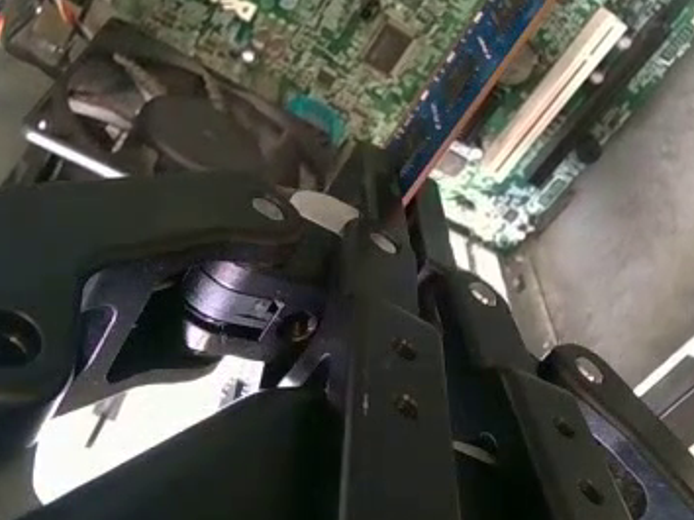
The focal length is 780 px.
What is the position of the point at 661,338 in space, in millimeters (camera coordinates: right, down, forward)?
(113, 28, 279)

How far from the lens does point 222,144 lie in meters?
0.254

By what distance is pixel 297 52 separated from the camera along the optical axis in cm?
33.3

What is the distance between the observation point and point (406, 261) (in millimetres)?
121

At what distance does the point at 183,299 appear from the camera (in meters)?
0.107

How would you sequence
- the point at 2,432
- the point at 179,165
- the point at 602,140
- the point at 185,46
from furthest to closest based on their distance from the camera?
the point at 602,140 → the point at 185,46 → the point at 179,165 → the point at 2,432

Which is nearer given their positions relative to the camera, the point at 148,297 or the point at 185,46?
the point at 148,297

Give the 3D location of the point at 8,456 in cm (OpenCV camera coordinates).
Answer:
(-3.1, 1.8, 7.1)

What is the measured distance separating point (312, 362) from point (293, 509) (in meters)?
0.030

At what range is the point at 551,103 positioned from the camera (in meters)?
0.333

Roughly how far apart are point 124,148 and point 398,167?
10.1 cm

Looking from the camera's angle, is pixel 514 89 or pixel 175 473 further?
pixel 514 89

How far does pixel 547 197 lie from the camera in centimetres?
37.4

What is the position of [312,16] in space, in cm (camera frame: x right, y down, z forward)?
(-1.4, -10.3, 32.4)

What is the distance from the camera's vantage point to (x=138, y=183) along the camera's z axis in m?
0.101

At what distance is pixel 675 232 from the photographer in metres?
0.297

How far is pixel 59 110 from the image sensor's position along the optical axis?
212mm

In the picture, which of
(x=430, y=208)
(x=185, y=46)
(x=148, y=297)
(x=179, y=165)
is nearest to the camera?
(x=148, y=297)

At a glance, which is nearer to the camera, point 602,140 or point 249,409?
point 249,409

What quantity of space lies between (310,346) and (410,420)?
2.8cm

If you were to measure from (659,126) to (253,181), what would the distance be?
26.6cm

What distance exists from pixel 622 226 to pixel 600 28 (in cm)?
8.3

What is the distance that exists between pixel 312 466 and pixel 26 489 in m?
0.027
